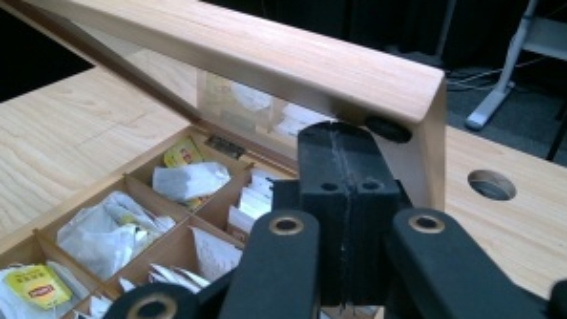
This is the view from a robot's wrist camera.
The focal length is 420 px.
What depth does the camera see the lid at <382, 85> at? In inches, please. Estimated at 3.3 in.
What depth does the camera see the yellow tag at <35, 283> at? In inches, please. Estimated at 9.7 in.
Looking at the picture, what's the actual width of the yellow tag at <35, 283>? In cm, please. Roughly 2.1 cm.
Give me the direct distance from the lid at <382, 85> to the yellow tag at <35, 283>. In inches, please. Approximately 10.2 in.
